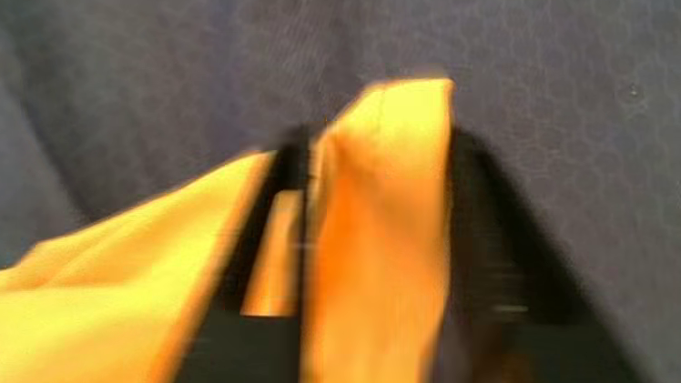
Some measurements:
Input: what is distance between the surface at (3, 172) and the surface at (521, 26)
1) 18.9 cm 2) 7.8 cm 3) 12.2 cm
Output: 1)
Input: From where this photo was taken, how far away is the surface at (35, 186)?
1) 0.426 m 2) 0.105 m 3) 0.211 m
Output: 3)
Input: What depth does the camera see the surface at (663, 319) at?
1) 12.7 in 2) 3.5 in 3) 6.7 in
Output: 3)
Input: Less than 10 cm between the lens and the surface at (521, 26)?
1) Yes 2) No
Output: 2)
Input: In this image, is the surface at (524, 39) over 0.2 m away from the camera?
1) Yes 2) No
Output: 2)
